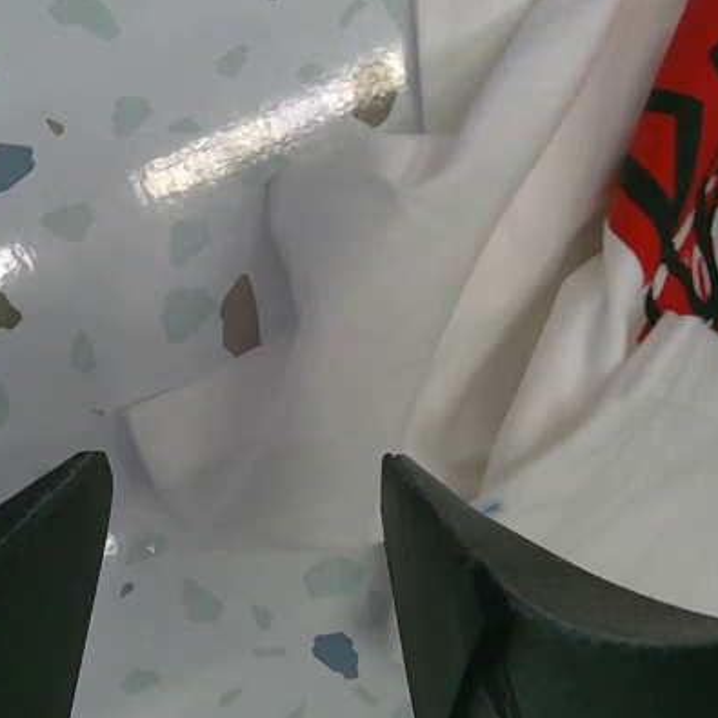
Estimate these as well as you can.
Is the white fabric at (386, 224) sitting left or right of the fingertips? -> right
